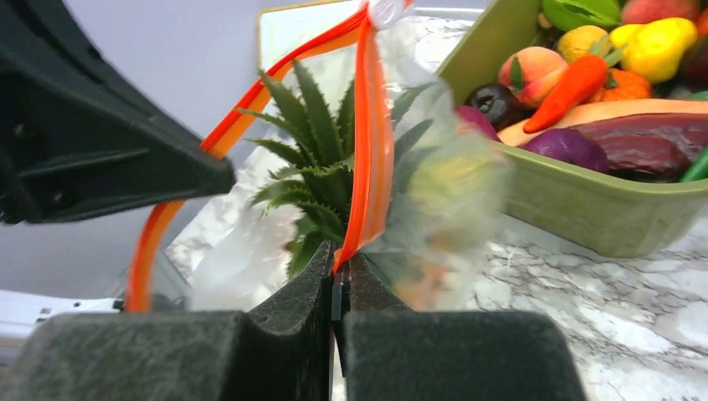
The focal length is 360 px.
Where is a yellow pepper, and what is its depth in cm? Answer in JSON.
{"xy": [657, 41], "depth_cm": 39.8}
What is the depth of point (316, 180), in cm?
15.2
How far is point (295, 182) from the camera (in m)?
0.160
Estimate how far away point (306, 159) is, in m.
0.154
